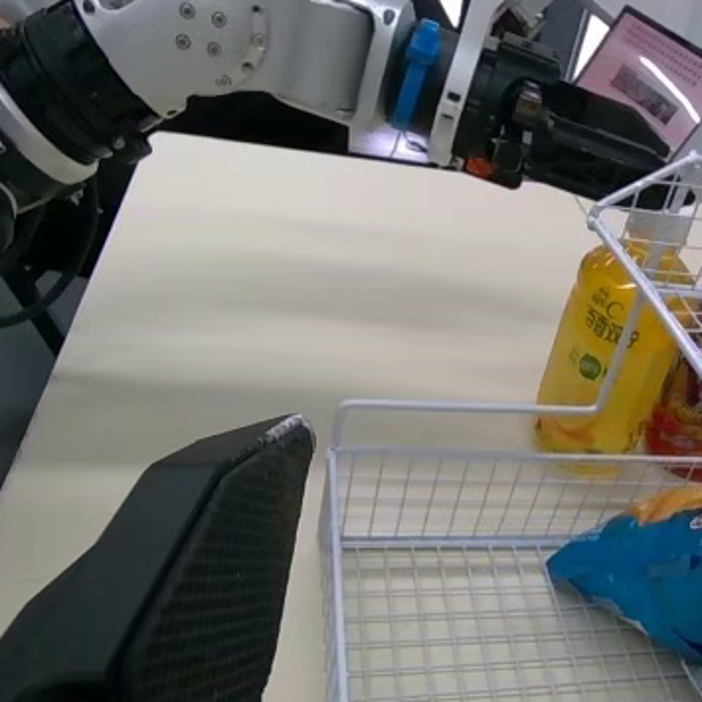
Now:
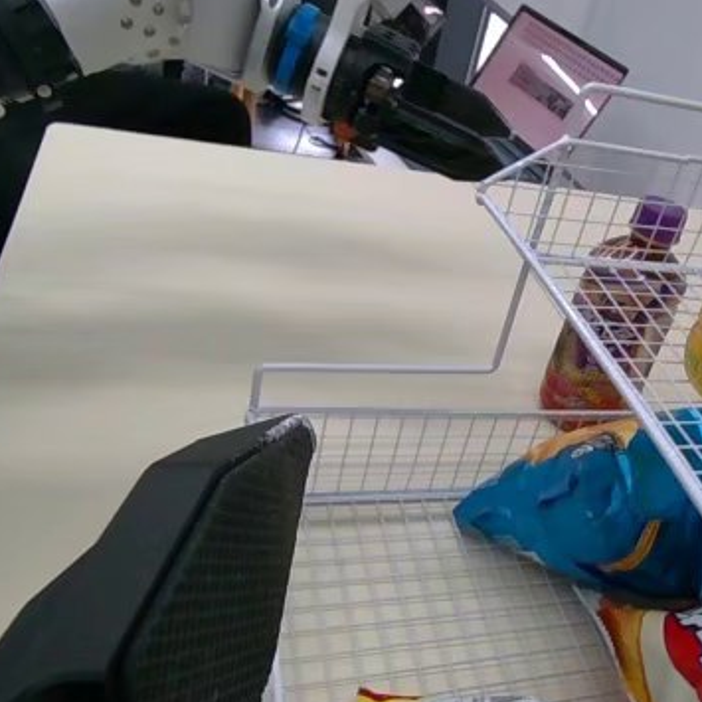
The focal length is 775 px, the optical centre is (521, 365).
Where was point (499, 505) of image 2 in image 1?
[601, 567]
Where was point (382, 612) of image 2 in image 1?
[466, 679]
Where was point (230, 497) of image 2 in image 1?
on the gripper
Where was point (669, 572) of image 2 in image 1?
out of view
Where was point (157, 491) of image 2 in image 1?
on the gripper
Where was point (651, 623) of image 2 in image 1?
out of view
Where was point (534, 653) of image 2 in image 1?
out of view
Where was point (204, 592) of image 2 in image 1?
on the gripper
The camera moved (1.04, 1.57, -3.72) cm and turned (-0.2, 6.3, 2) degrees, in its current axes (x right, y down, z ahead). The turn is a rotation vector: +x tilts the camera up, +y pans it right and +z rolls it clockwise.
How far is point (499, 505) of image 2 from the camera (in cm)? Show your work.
In image 1: (601, 567)
Lens distortion: small
Without the rotation = (601, 567) rotated by (0.2, -6.3, -2) degrees = (522, 562)
Shift in y = 562 − 505 = 57 px
Pixels from centre = 562 − 365 = 197 px
Depth = (focal length × move down − pixels from centre × move ahead) ÷ shift = (775 × 1.57 − 197 × (-3.72)) ÷ 57 = (1216.75 − (-732.84)) ÷ 57 = 1949.59 ÷ 57 = 34.2 cm
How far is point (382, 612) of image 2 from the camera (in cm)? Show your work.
In image 1: (466, 679)
Lens distortion: small
Without the rotation = (466, 679) rotated by (0.2, -6.3, -2) degrees = (391, 683)
Shift in y = 683 − 612 = 71 px
Pixels from centre = 683 − 365 = 318 px
Depth = (focal length × move down − pixels from centre × move ahead) ÷ shift = (775 × 1.57 − 318 × (-3.72)) ÷ 71 = (1216.75 − (-1182.96)) ÷ 71 = 2399.71 ÷ 71 = 33.8 cm
